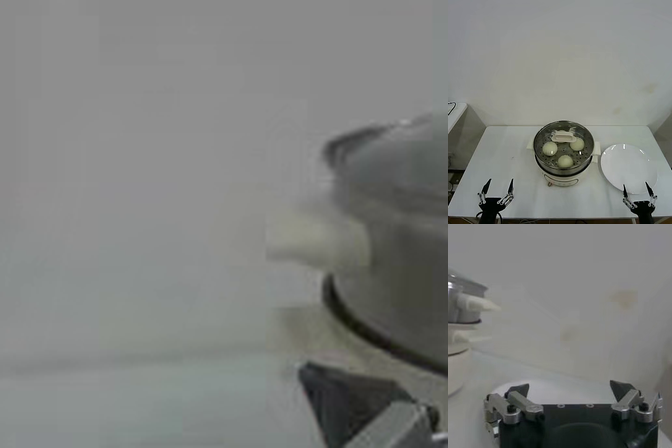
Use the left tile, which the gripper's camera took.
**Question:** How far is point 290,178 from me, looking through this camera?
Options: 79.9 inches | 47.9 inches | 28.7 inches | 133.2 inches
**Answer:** 28.7 inches

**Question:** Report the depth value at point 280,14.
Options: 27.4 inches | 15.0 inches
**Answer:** 27.4 inches

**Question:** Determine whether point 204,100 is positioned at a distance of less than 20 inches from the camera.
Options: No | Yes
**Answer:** No

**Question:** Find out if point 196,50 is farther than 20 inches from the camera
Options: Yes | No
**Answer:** Yes

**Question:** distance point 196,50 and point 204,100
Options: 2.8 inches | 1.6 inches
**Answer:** 1.6 inches

